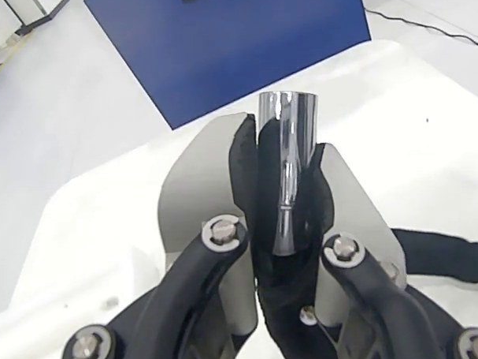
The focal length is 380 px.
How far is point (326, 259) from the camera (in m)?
0.086
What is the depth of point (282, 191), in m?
0.112
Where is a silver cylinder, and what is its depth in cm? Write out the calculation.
Pixel: (287, 117)
Edge pixels: (282, 256), (287, 92)
Size in the image = sqrt((287 - 282)^2 + (256 - 92)^2) = 164 px
Physical size: about 5.0 cm
Depth = focal length * physical size / size in the image = 380 * 5.0 / 164 = 11.6 cm
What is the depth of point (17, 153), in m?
2.366
